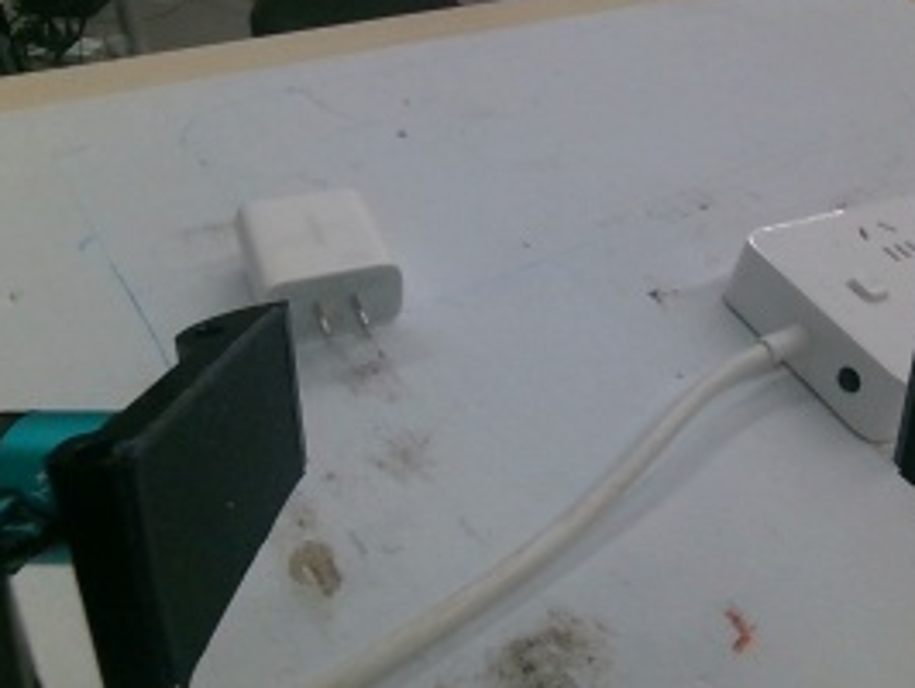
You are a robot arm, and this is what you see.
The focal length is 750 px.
To grasp the white plug-in charger at [321, 270], the gripper must open about 0.045 m.
